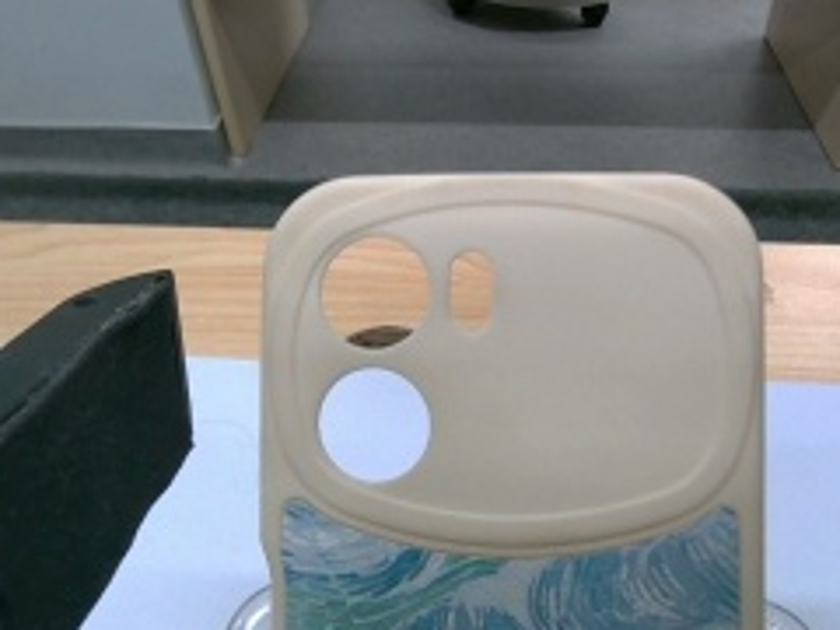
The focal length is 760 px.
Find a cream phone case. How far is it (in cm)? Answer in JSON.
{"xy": [516, 411], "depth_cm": 12.4}
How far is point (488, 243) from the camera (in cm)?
12.7
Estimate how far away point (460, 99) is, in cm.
165.9
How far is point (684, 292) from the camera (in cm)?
12.4
